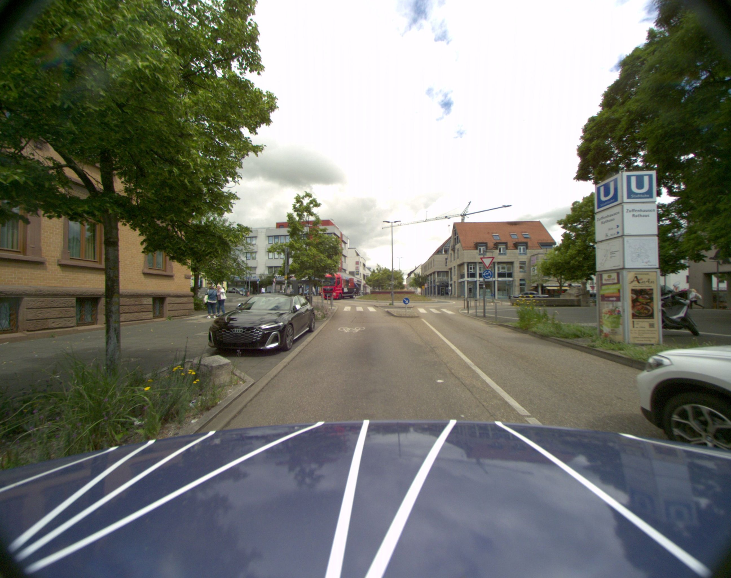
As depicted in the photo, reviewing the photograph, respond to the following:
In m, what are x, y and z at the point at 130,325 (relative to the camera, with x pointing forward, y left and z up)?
(9.76, 8.99, -1.29)

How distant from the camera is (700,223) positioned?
407 inches

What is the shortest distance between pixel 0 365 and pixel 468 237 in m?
56.3

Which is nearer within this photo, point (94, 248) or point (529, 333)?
point (94, 248)

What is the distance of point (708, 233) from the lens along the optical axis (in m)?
8.70

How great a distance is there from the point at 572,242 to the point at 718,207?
22131mm

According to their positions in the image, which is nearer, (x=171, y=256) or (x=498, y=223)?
(x=171, y=256)

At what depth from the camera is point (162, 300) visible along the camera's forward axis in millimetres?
11530

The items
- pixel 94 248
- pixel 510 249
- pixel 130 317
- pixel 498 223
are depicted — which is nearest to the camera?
pixel 94 248

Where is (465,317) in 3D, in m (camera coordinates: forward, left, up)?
(16.60, -6.35, -1.64)

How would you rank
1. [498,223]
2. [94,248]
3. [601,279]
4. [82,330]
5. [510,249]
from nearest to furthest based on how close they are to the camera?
[94,248] < [601,279] < [82,330] < [510,249] < [498,223]

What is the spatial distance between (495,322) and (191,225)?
13.2 metres

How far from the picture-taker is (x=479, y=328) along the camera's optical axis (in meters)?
11.3

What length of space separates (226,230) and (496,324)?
12374 millimetres

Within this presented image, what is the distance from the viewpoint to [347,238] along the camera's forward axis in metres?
68.1

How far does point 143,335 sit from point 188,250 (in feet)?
25.2

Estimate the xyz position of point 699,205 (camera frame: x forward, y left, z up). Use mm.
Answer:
(9148, -11857, 3082)

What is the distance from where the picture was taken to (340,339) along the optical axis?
8.94 metres

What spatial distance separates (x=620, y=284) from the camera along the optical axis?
5891mm

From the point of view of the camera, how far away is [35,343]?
7.00 meters

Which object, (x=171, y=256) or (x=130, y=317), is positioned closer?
(x=171, y=256)

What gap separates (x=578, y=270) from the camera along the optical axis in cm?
2700

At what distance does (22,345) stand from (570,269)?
3764 centimetres
